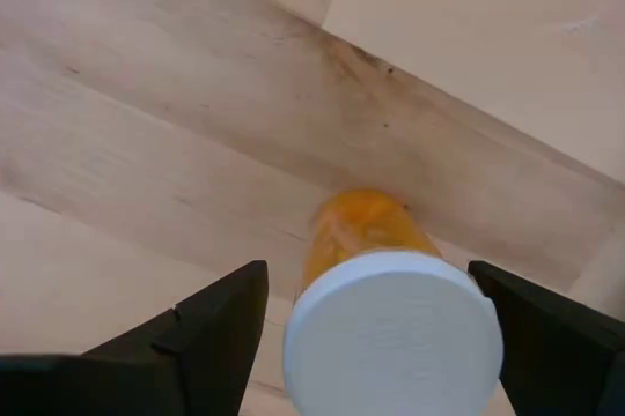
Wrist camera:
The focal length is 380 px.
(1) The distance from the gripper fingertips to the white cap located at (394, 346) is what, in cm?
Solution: approx. 3.7 centimeters
